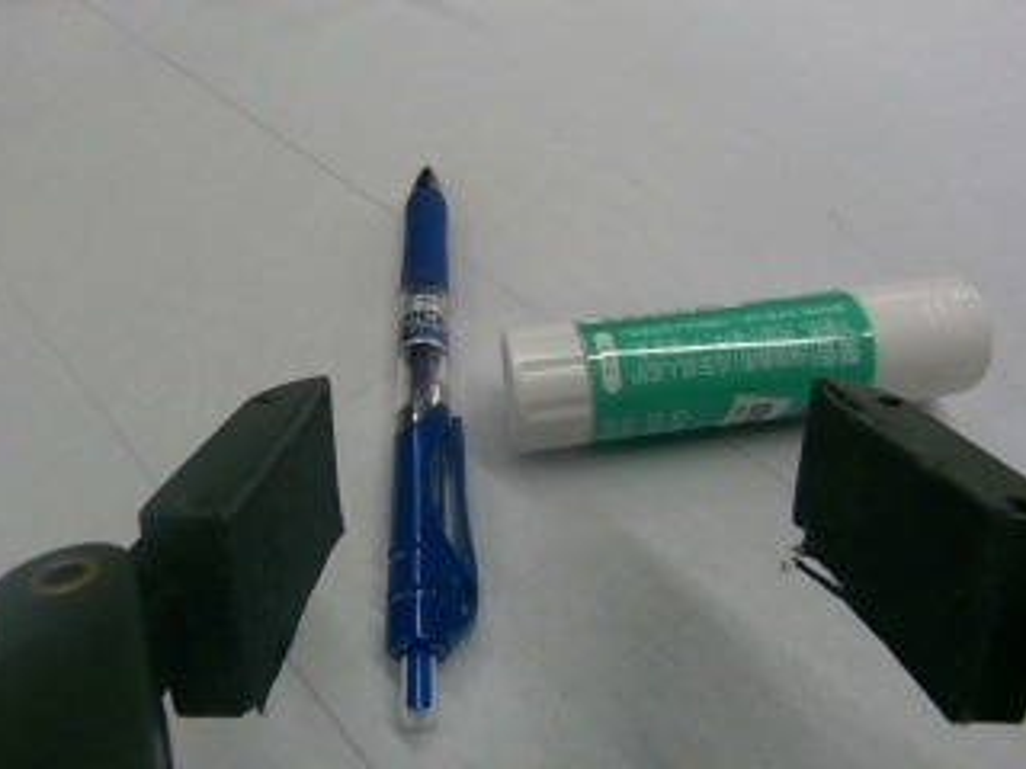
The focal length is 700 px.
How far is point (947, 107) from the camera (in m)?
0.234
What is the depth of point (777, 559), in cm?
13.3
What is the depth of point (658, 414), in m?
0.136
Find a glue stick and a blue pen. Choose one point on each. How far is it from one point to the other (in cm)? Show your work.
Glue stick: pixel (687, 370), depth ≈ 13.4 cm
Blue pen: pixel (434, 568), depth ≈ 12.4 cm
Offset in the image plane ≈ 5.9 cm
Depth offset = 13.4 - 12.4 = 1.0 cm
Total distance = √(offset in the image plane² + depth offset²) = √(5.9² + 1.0²) = 6.0 cm
